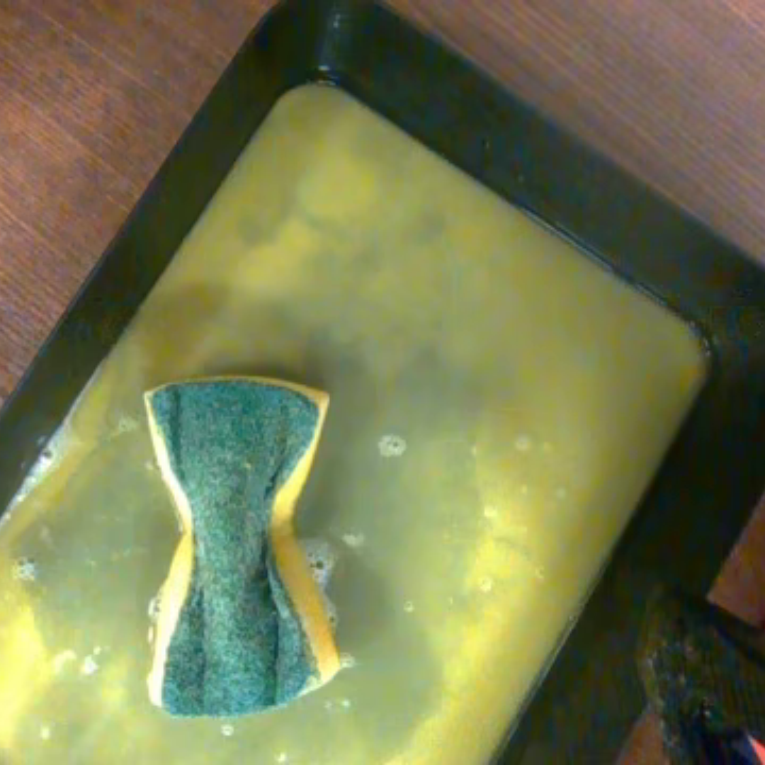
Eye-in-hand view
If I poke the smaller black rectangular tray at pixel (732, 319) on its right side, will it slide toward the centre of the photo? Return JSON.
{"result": "yes"}
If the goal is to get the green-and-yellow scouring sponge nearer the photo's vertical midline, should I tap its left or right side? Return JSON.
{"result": "left"}
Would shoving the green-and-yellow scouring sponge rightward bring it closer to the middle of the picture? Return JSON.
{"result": "yes"}
